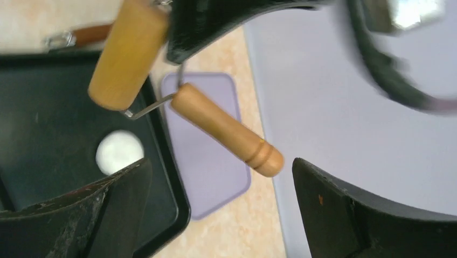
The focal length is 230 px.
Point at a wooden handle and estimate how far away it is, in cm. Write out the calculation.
Position in the image: (191, 103)
Edge pixels: (177, 92), (279, 170)
Span in pixels = √((279 - 177)² + (170 - 92)²) = 128 px
Real span ≈ 11.4 cm
Distance from the camera = focal length · real span / span in pixels = 230 · 11.4 / 128 = 20.5 cm
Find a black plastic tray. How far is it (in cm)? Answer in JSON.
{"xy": [56, 126], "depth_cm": 32.2}
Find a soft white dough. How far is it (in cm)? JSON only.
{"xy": [119, 150], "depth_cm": 35.0}
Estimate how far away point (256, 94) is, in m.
0.69
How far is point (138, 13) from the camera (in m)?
0.17
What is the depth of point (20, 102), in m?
0.30
